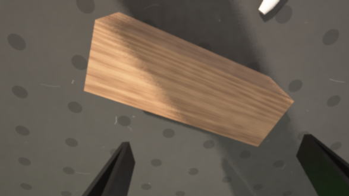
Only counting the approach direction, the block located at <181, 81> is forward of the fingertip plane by 60 mm.
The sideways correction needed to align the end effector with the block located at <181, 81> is 17 mm left.
